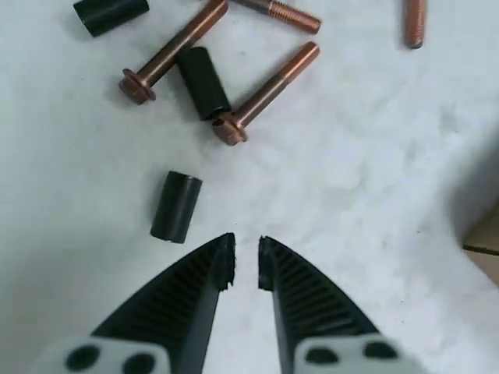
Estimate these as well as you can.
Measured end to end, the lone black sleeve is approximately 3.2 cm.
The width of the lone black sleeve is 1.7 cm.
